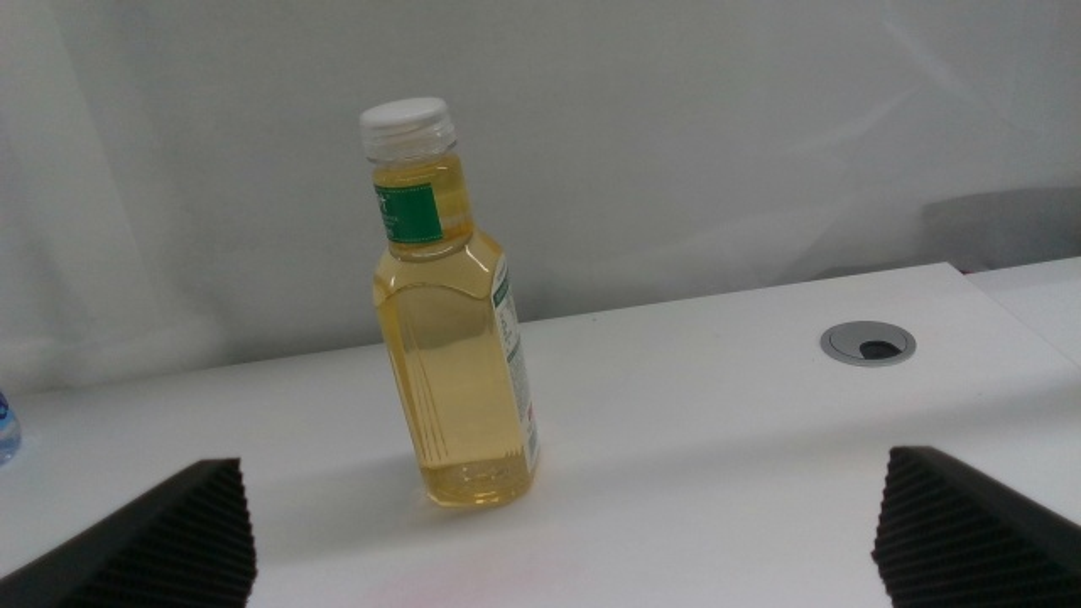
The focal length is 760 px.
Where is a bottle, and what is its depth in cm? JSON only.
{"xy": [441, 293], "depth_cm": 33.2}
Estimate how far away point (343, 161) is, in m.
0.540
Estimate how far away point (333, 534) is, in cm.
39.6
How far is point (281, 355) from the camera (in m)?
0.606
